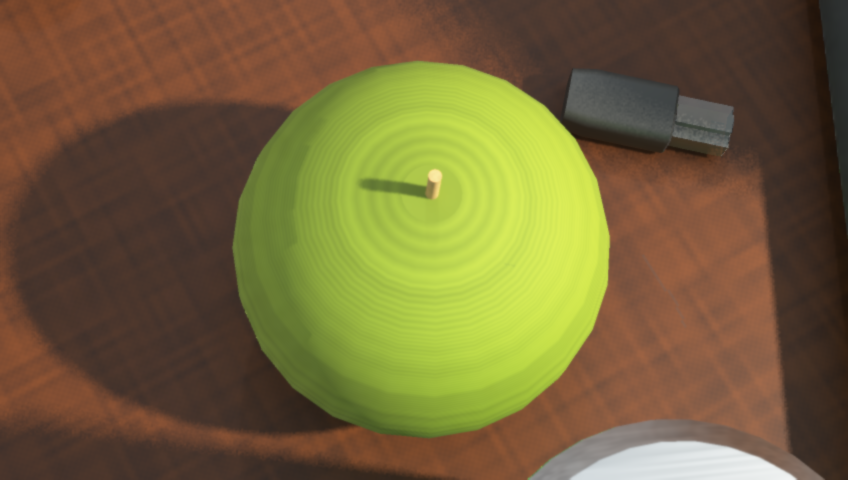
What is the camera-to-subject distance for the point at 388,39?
1.141 feet

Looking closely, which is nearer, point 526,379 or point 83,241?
point 526,379

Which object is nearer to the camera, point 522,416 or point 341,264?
point 341,264

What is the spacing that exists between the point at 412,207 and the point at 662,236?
0.104 meters

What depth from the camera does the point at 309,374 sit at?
0.881 feet

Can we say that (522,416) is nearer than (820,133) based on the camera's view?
Yes

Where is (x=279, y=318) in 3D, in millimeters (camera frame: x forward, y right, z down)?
(265, -29, 16)

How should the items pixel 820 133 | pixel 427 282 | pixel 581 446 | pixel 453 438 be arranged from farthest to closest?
pixel 820 133 → pixel 453 438 → pixel 427 282 → pixel 581 446

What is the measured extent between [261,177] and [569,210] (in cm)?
6.4

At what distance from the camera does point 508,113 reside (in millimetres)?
268

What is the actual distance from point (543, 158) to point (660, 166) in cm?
8.5

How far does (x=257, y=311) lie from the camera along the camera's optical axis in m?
0.272

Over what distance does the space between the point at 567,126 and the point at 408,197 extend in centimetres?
9.5

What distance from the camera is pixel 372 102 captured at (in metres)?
0.266

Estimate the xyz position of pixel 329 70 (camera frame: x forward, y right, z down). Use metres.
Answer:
(0.344, -0.025, -0.045)

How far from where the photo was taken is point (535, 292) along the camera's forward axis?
25.8 cm

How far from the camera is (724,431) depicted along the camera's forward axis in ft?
0.659

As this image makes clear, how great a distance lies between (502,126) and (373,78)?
30 mm

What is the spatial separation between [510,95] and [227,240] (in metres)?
0.092

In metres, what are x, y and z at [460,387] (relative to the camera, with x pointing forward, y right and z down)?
(0.262, 0.007, 0.030)

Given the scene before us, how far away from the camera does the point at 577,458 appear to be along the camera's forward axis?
19.8 centimetres

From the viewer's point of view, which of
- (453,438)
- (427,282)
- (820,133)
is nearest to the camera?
(427,282)

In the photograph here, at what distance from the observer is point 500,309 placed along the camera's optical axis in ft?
0.838
